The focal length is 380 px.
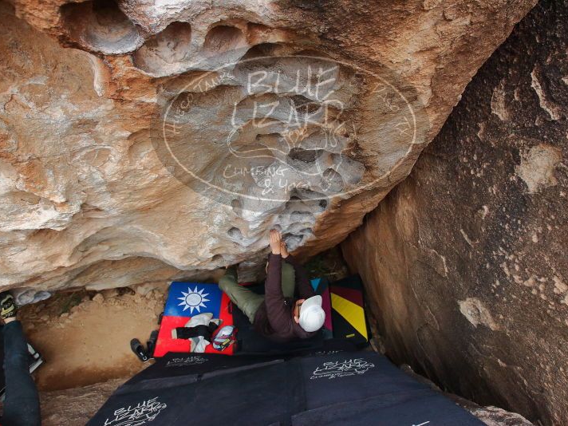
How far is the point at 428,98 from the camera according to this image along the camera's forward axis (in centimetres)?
134

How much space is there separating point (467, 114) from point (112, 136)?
136cm

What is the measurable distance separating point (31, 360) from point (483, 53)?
332cm

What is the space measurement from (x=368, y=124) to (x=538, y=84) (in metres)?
0.57

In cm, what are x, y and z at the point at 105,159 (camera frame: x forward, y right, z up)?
(153, -70, 21)

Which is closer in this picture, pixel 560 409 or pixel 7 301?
pixel 560 409

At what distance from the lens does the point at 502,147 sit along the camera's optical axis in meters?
1.41

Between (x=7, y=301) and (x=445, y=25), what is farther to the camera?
(x=7, y=301)

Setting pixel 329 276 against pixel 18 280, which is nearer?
pixel 18 280

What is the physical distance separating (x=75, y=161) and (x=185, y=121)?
46cm

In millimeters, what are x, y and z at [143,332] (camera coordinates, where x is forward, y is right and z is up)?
(3163, -1142, -974)

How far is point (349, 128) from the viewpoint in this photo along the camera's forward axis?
154 cm

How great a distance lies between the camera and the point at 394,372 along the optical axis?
183 cm

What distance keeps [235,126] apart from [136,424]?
1.38 metres

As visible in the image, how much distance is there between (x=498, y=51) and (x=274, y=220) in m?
1.41

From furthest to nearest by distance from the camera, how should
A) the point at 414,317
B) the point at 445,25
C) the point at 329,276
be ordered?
the point at 329,276, the point at 414,317, the point at 445,25

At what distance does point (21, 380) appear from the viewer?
2223mm

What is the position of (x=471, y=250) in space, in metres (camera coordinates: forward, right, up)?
(1.71, 0.84, -0.17)

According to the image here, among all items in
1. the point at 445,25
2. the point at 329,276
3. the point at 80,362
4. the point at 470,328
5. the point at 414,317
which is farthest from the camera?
the point at 329,276

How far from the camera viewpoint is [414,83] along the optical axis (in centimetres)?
127

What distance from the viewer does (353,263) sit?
3360 mm

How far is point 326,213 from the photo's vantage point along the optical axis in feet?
7.50

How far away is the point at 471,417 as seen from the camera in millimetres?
1323
